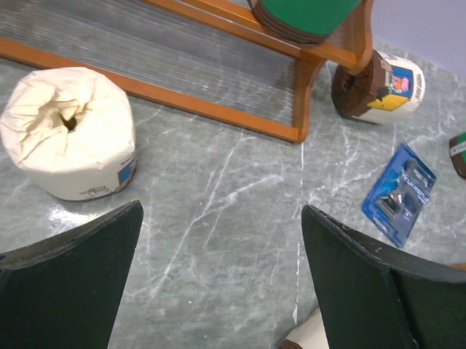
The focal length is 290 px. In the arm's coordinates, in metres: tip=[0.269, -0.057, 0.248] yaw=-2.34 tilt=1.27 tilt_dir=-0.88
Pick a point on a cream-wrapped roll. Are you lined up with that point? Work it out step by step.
Cream-wrapped roll: pixel (81, 160)
Spot straight below the gripper: (162, 252)
Error right in the image ≈ -0.092 m
Error up in the image ≈ 0.065 m
Image right, in the arm's axes = (cos(yaw), sin(yaw)) = (cos(-2.34), sin(-2.34)) = (-0.696, -0.718)
Image up, in the arm's axes = (-sin(yaw), cos(yaw)) = (0.718, -0.696)
Move = error right × image right + error up × image up = -0.092 × (-0.696, -0.718) + 0.065 × (0.718, -0.696) = (0.111, 0.021) m
Target = tip + move = (0.269, -0.057) + (0.111, 0.021) = (0.380, -0.036) m
Length of the move = √(0.111² + 0.021²) = 0.113 m
Lined up (within 0.02 m)? 0.113 ≥ 0.02, so no
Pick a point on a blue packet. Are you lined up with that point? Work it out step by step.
Blue packet: pixel (394, 203)
Spot straight below the gripper: (162, 252)
Error right in the image ≈ 0.383 m
Error up in the image ≈ 0.099 m
Image right, in the arm's axes = (cos(yaw), sin(yaw)) = (cos(-2.34), sin(-2.34)) = (-0.696, -0.718)
Image up, in the arm's axes = (-sin(yaw), cos(yaw)) = (0.718, -0.696)
Move = error right × image right + error up × image up = 0.383 × (-0.696, -0.718) + 0.099 × (0.718, -0.696) = (-0.195, -0.344) m
Target = tip + move = (0.269, -0.057) + (-0.195, -0.344) = (0.074, -0.401) m
Length of the move = √((-0.195)² + (-0.344)²) = 0.395 m
Lined up (within 0.02 m)? 0.395 ≥ 0.02, so no
